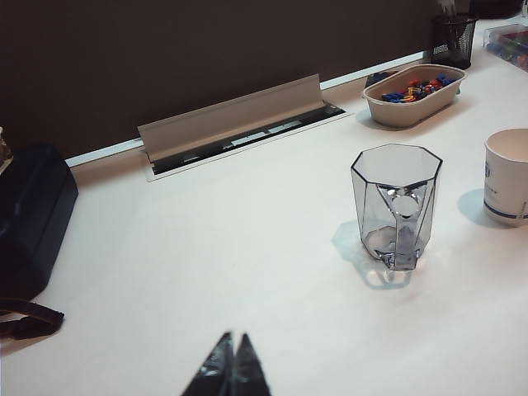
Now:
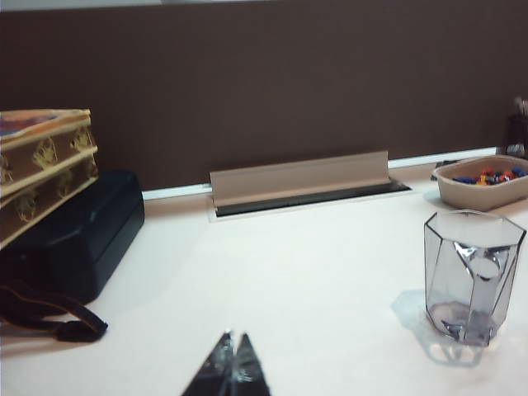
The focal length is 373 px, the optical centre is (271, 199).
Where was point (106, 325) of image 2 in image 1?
[61, 314]
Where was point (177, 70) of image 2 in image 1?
[71, 17]
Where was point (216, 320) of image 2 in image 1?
[171, 287]
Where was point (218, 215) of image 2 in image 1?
[155, 172]
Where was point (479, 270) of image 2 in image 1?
[401, 209]
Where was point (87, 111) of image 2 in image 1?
out of view
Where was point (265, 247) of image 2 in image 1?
[208, 200]
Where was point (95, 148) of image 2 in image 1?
[1, 129]
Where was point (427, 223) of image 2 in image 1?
[353, 167]
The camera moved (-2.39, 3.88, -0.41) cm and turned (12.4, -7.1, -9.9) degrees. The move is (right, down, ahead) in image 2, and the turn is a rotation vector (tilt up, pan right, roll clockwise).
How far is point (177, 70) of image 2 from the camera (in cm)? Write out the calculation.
Match in image 1: (71, 17)
Lens distortion: small
With the camera's turn undone = (71, 17) rotated by (-12.4, 7.1, 9.9) degrees = (163, 91)
Shift in y = 91 − 70 = 21 px
Pixels from centre = 91 − 199 = -108 px
Depth = (focal length × move down − pixels from centre × move ahead) / shift = (373 × 3.88 − (-108) × (-0.41)) / 21 = (1447.24 − 44.28) / 21 = 1402.96 / 21 = 66.8 cm
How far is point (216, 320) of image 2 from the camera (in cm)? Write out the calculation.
Match in image 1: (171, 287)
Lens distortion: small
With the camera's turn undone = (171, 287) rotated by (-12.4, 7.1, 9.9) degrees = (192, 358)
Shift in y = 358 − 320 = 38 px
Pixels from centre = 358 − 199 = 159 px
Depth = (focal length × move down − pixels from centre × move ahead) / shift = (373 × 3.88 − 159 × (-0.41)) / 38 = (1447.24 − (-65.19)) / 38 = 1512.43 / 38 = 39.8 cm
